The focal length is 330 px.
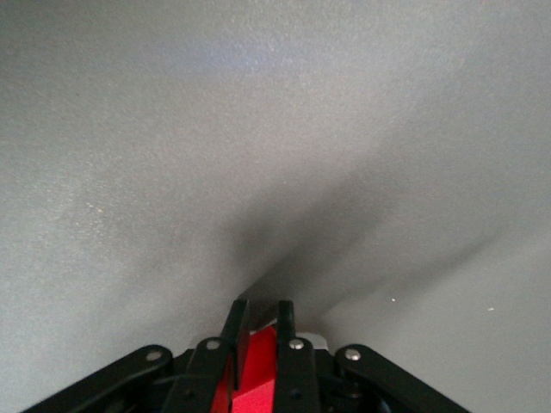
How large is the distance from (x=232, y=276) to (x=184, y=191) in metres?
0.045

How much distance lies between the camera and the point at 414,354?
0.562 ft

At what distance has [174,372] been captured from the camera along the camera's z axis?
112 millimetres

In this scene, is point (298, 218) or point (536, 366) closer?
point (298, 218)

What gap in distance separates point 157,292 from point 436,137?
144 millimetres

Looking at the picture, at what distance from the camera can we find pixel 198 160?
0.462ft

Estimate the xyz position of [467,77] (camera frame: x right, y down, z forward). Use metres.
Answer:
(0.079, -0.055, 0.138)

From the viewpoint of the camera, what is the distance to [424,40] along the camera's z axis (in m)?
0.134

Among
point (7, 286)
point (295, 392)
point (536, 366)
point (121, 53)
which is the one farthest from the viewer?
point (536, 366)

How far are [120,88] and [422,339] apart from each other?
0.182m

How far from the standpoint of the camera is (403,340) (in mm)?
169

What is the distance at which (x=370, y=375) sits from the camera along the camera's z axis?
9.9 cm

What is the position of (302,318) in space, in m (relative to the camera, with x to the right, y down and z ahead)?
(0.012, 0.054, 0.163)

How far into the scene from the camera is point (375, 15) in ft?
0.428

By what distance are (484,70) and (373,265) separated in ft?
0.315

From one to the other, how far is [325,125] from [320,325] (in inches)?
3.78

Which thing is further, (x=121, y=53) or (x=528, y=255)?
(x=528, y=255)

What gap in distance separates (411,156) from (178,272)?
117 mm

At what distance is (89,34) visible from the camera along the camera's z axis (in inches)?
4.97

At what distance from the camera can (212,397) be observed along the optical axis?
87 millimetres

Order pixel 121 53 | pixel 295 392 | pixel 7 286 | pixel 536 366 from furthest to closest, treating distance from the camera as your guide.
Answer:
pixel 536 366 > pixel 7 286 > pixel 121 53 > pixel 295 392

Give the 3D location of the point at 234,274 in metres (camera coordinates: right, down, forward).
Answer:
(-0.020, 0.031, 0.155)

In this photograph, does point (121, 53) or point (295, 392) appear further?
point (121, 53)
